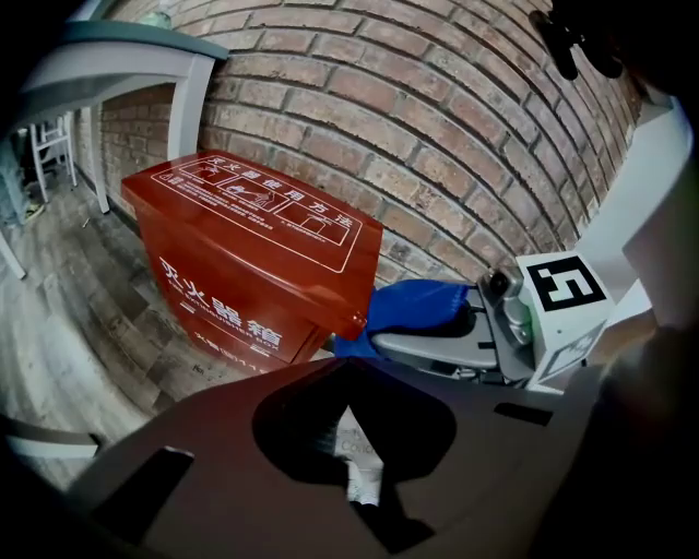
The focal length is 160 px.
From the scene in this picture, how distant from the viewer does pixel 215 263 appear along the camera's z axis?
0.116 m

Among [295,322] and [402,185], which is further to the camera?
[402,185]

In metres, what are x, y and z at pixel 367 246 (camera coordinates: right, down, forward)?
(0.022, -0.039, 0.196)

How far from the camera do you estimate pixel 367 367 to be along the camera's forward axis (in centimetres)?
8.9

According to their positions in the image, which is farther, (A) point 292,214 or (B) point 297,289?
(A) point 292,214

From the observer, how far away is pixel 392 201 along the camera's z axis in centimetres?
28.5

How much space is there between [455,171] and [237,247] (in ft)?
1.110

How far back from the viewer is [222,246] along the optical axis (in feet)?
0.365

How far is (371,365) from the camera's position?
0.088m

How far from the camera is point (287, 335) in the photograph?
7.20 inches

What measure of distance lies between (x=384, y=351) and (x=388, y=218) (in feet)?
0.840

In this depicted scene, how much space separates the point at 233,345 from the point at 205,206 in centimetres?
26.9

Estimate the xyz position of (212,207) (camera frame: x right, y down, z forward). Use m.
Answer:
(-0.136, -0.071, 0.129)

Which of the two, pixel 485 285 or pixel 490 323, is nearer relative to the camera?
pixel 490 323

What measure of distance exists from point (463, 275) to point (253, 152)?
0.538 m

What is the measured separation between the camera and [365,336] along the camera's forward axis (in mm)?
142

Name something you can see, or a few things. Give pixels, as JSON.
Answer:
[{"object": "grey table", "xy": [131, 56]}, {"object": "brick wall", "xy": [438, 120]}]

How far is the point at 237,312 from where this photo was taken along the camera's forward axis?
0.177 m
